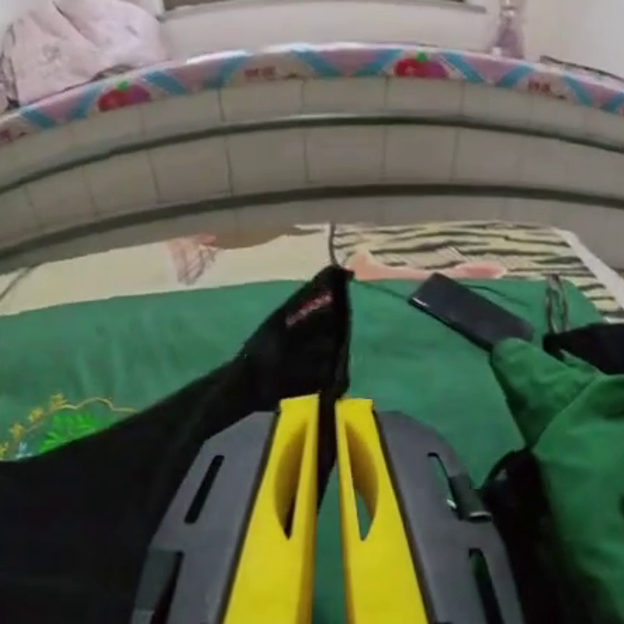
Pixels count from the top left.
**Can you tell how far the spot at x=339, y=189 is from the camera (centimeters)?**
126.7 cm.

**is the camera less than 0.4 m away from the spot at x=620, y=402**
Yes.

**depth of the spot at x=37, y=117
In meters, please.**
1.003 m.

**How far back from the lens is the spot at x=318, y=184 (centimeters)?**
126.0 cm.

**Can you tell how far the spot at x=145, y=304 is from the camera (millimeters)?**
666 mm.

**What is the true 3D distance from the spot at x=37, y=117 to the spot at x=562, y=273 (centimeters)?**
144.9 cm.

